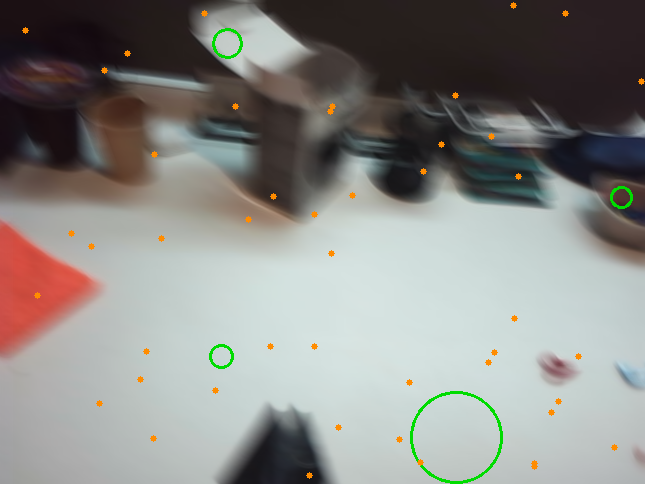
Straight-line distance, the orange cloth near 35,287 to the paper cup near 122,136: 19.5 centimeters.
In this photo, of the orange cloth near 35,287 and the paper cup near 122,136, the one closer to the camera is the orange cloth.
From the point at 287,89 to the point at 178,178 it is 23.0 centimeters.
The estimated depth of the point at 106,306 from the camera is 47.2 centimeters.
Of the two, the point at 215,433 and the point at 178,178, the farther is the point at 178,178.
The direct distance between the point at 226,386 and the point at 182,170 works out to 33.3 centimeters.
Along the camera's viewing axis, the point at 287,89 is 48.1 centimeters out.
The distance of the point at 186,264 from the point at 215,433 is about 19.8 centimeters.
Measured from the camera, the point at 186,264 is 52.4 centimeters away.
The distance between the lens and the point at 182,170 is 63.9 centimeters.
